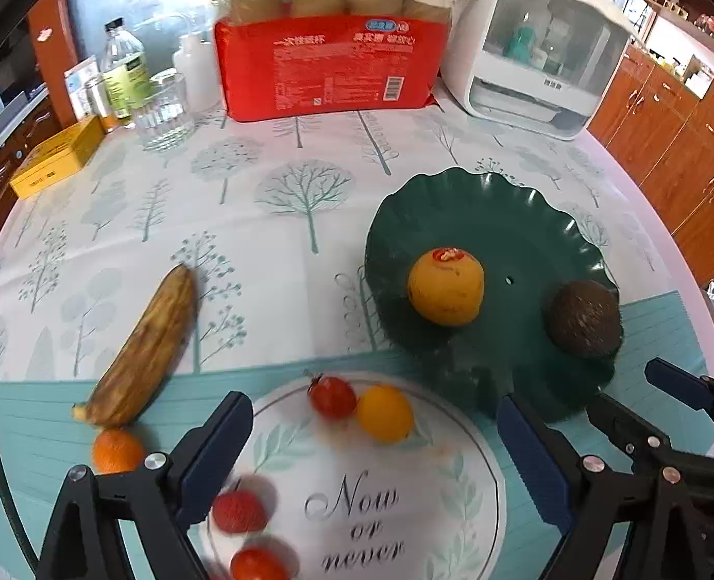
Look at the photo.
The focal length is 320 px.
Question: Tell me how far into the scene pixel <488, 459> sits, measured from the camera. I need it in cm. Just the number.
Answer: 18

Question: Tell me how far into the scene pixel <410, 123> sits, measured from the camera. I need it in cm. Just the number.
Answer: 38

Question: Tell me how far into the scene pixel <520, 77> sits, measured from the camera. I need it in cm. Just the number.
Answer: 32

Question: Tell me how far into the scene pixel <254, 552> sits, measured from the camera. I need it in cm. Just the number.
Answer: 13

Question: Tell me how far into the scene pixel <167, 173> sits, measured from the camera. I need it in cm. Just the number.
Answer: 30

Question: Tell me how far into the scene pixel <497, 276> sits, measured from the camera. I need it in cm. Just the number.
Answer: 25

